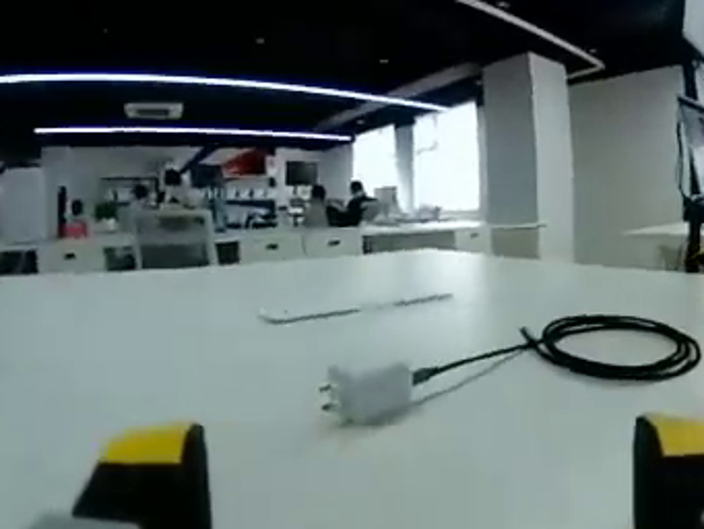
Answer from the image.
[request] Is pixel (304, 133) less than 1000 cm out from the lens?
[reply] Yes.
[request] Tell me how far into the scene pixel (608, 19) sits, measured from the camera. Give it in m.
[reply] 3.357 m.
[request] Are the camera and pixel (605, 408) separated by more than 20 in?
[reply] No.
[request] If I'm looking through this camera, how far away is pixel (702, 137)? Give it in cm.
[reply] 73.5 cm.
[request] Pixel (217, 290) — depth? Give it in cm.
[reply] 76.4 cm.
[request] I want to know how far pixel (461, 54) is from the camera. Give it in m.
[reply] 4.637 m.
